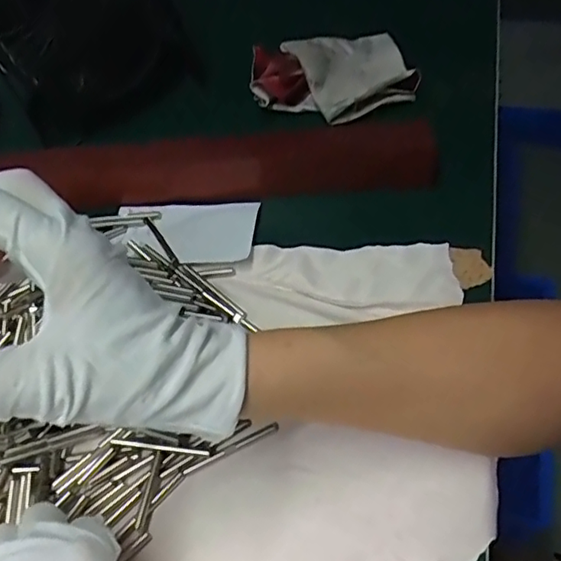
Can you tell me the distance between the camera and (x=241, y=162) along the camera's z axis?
395 millimetres

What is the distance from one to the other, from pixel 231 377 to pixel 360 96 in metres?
0.260

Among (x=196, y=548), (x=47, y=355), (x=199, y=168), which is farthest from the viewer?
(x=199, y=168)

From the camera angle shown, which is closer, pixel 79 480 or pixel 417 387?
pixel 417 387

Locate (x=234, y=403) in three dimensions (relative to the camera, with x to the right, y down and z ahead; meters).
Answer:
(-0.018, 0.048, 0.225)

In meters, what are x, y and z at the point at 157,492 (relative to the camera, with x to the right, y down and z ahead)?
(-0.064, 0.110, 0.300)

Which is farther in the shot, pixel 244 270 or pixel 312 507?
pixel 244 270

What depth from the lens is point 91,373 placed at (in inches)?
8.04

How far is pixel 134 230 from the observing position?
40.2cm

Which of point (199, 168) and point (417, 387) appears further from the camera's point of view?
point (199, 168)

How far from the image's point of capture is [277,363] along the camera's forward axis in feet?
0.771

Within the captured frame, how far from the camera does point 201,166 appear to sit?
1.322 ft

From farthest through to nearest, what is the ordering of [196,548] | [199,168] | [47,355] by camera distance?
[199,168]
[196,548]
[47,355]

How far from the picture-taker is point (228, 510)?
0.963ft

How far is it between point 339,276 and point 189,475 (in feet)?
0.480

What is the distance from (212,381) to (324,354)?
1.90 inches

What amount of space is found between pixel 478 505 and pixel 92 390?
0.625 feet

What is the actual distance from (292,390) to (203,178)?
8.27 inches

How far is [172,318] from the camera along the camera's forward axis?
0.741 feet

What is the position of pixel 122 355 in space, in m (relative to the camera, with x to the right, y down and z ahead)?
(-0.057, 0.027, 0.210)

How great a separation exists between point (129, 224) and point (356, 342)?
219 mm

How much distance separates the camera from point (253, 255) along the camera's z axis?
0.373 m

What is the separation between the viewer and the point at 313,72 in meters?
0.442
